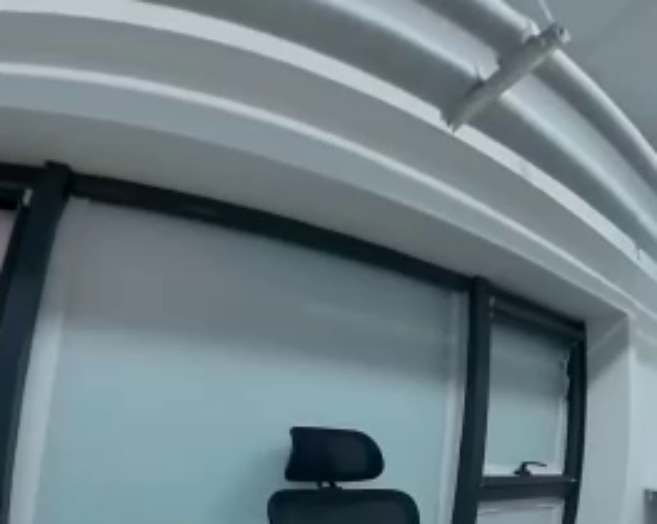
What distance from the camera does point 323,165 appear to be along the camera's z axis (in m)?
1.099

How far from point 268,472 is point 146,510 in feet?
1.317

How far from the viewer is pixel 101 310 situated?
0.973 meters

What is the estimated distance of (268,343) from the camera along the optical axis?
3.895 feet

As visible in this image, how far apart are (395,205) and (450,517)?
1217mm

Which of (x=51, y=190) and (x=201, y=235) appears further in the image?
(x=201, y=235)

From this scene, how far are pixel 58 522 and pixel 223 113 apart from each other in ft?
4.099

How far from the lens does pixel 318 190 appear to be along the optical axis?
1.155 metres

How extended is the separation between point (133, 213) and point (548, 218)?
1.558 meters

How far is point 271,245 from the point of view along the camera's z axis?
130.8 cm

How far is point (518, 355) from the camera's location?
174.9 cm

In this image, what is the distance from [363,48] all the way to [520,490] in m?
1.826

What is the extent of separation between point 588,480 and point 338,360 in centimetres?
158.6

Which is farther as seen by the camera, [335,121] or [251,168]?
[335,121]

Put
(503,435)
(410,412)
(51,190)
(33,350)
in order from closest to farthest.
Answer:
(33,350)
(51,190)
(410,412)
(503,435)

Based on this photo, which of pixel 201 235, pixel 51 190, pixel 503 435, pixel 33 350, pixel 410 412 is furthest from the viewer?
pixel 503 435

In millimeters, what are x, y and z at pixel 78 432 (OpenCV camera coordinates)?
(-693, 457, 825)

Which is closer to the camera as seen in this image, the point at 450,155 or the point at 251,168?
the point at 251,168

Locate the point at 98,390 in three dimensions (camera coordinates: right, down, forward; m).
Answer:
(-0.648, 0.345, 0.894)

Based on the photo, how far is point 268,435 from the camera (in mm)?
1087

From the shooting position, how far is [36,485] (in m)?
0.713

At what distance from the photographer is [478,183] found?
4.524 ft

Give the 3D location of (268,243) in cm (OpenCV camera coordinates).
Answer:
(-20.2, -6.8, 130.7)
